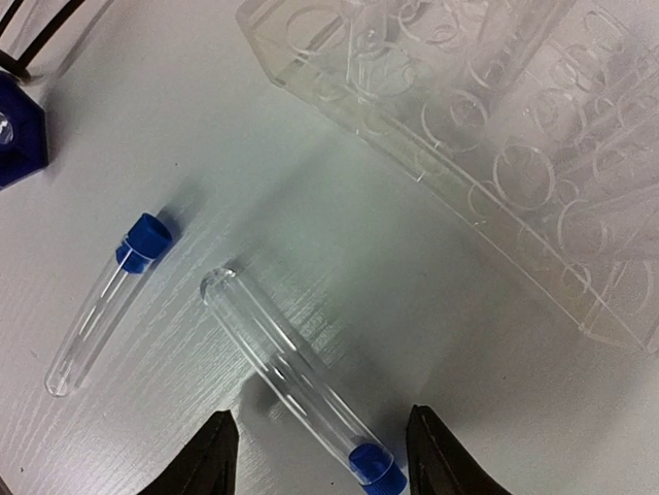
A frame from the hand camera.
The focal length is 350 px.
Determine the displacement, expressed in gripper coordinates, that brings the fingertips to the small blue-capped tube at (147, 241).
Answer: Left 2.0 inches, up 1.8 inches, forward 1.1 inches.
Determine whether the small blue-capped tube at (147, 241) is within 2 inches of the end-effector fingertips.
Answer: No.
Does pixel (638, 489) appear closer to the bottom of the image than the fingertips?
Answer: Yes.
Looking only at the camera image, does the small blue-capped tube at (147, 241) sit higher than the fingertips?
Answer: Yes.
